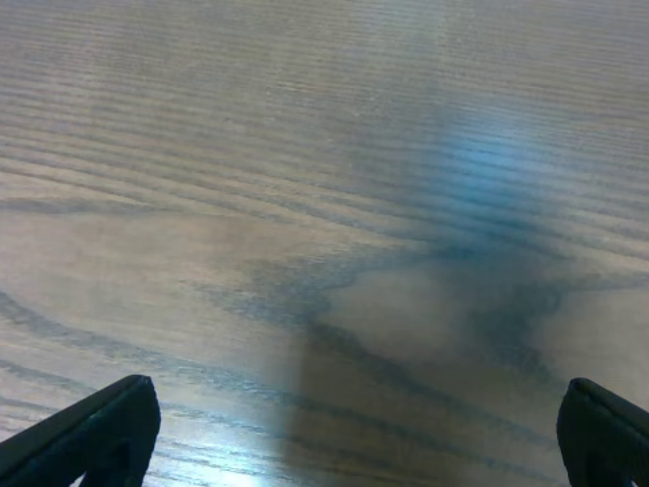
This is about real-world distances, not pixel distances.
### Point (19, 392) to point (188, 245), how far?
9.1 centimetres

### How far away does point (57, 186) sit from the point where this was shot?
22.7 centimetres

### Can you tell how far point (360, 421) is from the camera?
17.6 centimetres

